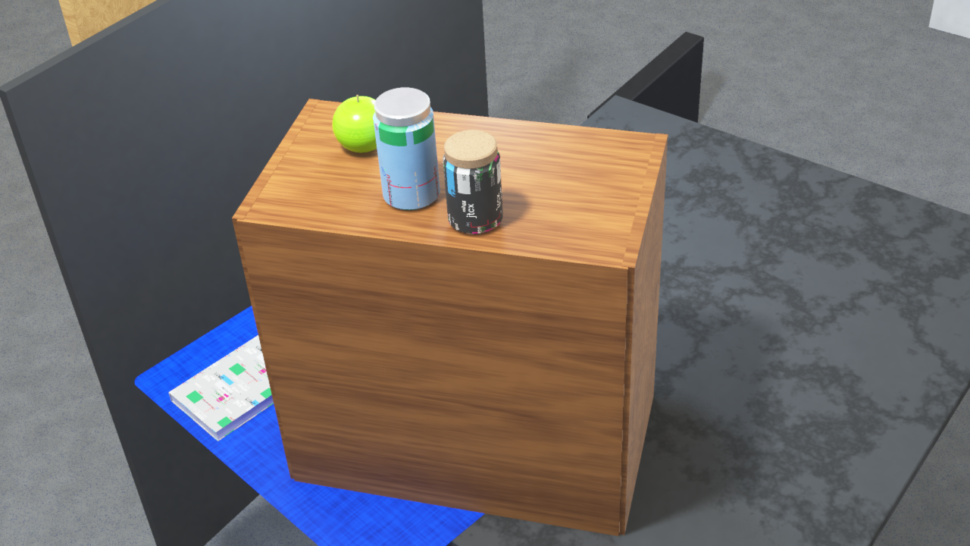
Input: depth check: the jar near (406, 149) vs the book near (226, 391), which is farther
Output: The book.
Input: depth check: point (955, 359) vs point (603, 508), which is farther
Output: Point (955, 359).
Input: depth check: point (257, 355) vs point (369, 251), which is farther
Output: Point (257, 355).
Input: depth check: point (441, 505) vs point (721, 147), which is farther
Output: Point (721, 147).
